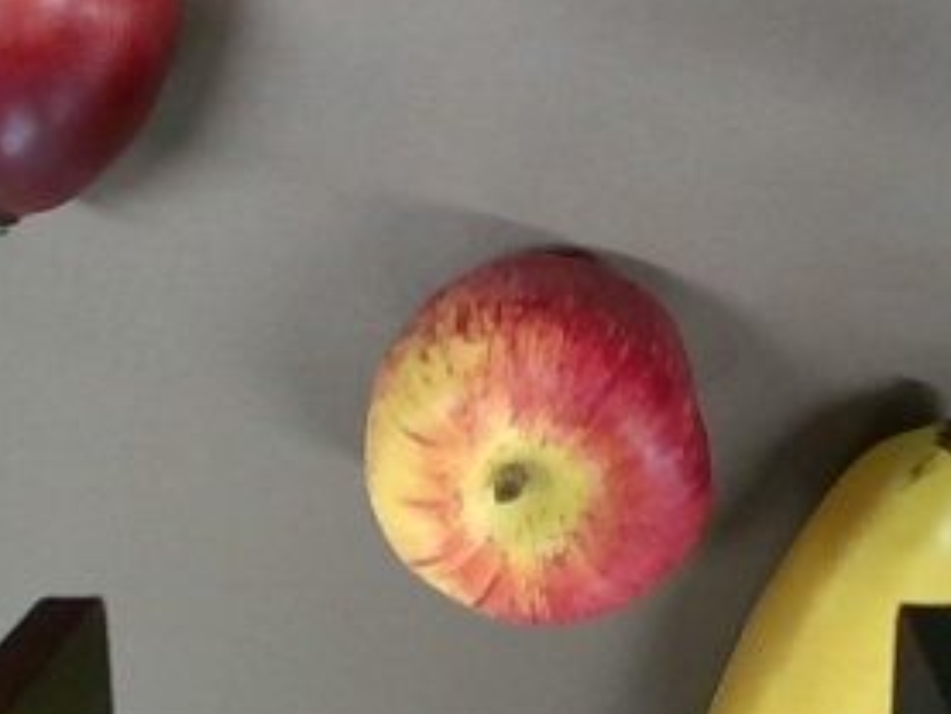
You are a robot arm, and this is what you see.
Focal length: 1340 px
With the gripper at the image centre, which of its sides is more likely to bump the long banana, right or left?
right
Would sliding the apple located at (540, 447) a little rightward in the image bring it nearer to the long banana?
yes
